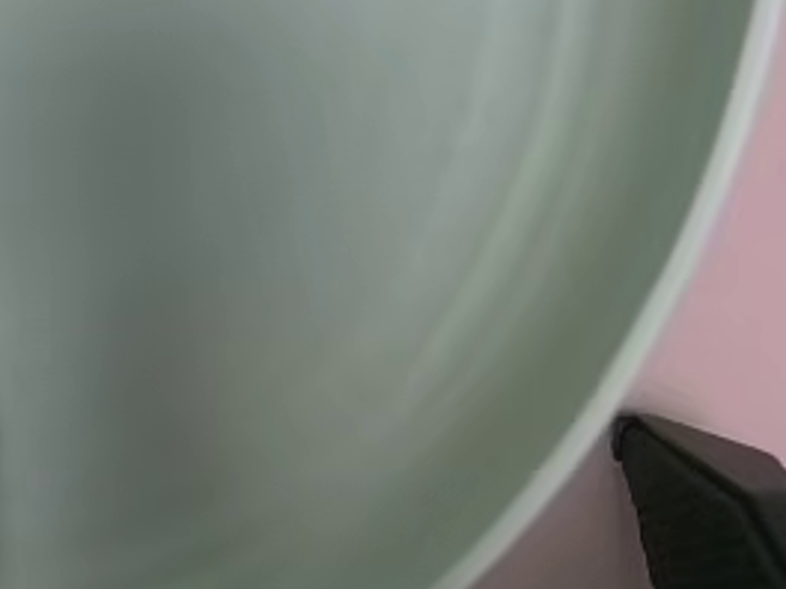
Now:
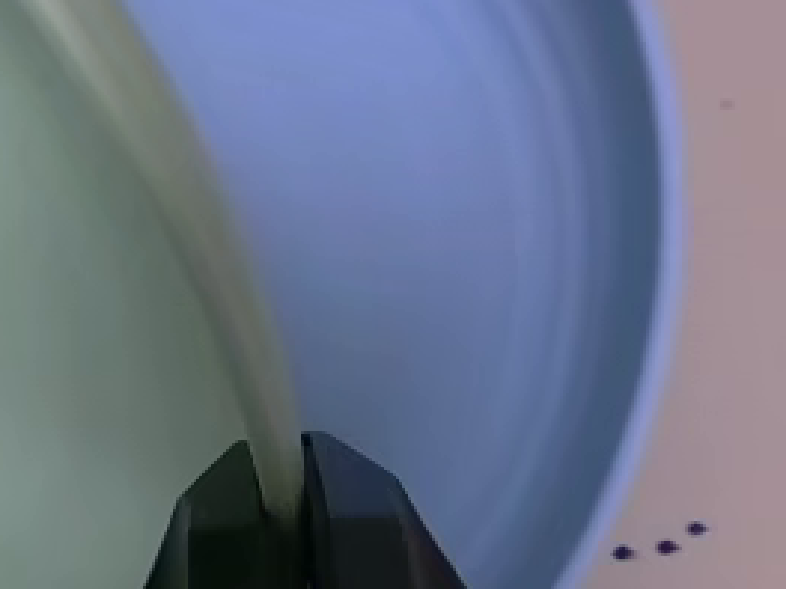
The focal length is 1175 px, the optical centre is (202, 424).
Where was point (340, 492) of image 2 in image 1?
on the gripper
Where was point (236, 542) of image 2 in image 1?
on the gripper
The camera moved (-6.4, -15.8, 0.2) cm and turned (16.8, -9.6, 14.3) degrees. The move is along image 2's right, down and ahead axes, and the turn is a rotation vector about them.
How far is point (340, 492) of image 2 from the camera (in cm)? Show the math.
Match in image 1: it moves with the camera, so can't triangulate
Estimated depth: about 11.1 cm
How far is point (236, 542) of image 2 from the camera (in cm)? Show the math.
Match in image 1: it moves with the camera, so can't triangulate
Estimated depth: about 10.5 cm
